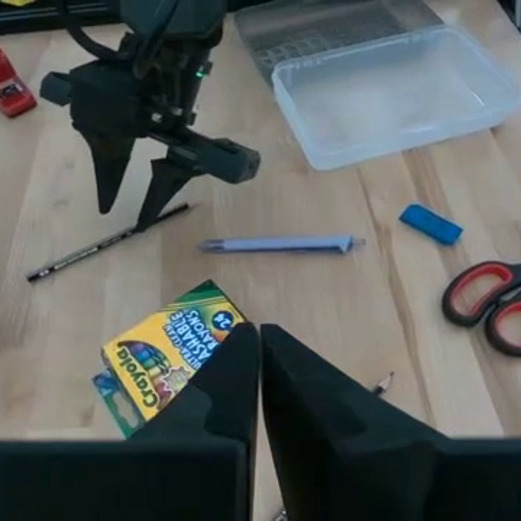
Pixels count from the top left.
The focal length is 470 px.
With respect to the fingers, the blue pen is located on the right.
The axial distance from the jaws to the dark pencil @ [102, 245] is 11.9 inches.
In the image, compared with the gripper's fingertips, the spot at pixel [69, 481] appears lower.
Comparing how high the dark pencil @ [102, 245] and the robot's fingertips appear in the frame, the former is higher.
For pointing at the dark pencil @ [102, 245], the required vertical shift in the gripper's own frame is down.
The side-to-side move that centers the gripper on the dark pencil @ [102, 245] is 4.5 inches to the left.
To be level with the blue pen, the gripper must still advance 11.0 inches.
